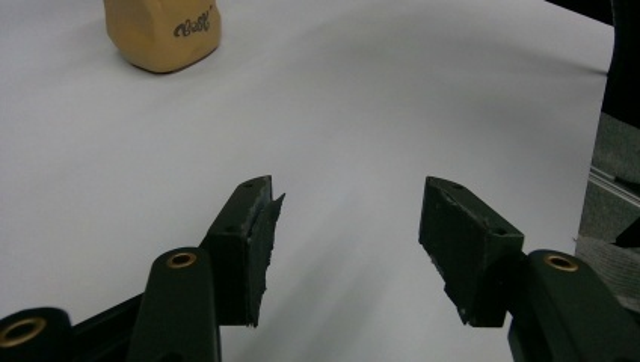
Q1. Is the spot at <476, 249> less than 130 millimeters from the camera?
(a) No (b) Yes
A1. (b)

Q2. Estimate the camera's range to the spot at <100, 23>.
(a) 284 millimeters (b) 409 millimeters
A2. (a)

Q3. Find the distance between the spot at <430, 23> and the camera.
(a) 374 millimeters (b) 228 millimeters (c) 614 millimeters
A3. (a)

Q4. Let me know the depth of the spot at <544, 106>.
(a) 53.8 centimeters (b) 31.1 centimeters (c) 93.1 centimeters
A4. (b)

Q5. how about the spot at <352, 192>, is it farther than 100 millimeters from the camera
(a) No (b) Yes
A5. (b)

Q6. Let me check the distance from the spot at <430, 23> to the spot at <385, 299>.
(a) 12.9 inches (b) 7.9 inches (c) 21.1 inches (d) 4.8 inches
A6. (a)

